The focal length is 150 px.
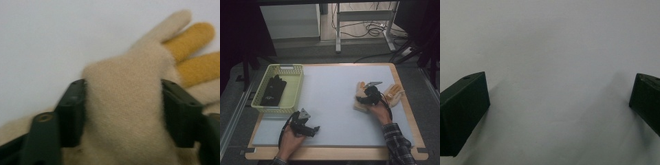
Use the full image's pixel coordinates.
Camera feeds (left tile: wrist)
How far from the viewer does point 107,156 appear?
8.3 cm

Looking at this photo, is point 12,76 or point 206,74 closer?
point 206,74

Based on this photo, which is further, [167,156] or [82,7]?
[82,7]

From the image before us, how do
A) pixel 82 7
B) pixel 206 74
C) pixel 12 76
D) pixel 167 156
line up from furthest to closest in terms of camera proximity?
pixel 82 7, pixel 12 76, pixel 206 74, pixel 167 156

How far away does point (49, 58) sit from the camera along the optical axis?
13.8 centimetres

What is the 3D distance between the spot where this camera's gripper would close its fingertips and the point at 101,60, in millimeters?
40

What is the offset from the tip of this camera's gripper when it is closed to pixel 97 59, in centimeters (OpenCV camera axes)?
(-1.9, -2.8, 2.5)

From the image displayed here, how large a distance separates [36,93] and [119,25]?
0.10 meters

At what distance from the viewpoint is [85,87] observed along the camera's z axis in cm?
9.3

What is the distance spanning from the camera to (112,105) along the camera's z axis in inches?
3.32

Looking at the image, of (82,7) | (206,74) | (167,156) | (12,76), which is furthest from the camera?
(82,7)

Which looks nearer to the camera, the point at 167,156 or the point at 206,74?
the point at 167,156

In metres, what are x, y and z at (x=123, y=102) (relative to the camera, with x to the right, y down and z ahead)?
(0.008, 0.011, 0.085)

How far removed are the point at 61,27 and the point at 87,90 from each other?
0.313 feet

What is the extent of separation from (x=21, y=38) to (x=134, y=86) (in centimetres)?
12.8

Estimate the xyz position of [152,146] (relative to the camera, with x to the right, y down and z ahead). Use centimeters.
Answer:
(2.2, 3.3, 7.7)

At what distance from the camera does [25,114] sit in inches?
4.51

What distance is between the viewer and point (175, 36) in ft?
0.40

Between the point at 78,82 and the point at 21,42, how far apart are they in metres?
0.09

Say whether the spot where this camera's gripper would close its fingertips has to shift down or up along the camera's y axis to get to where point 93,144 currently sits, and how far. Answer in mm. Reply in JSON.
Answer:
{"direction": "down", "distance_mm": 29}

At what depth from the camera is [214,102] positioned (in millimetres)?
96

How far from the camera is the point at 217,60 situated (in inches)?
4.05

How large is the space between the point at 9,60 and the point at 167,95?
0.14 m

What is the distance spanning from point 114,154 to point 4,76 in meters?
0.11

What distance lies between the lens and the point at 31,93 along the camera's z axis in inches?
4.78

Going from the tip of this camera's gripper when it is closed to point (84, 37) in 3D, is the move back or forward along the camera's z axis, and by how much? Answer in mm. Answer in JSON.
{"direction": "forward", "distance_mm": 36}

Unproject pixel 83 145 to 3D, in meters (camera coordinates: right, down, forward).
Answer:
(-0.015, 0.036, 0.085)
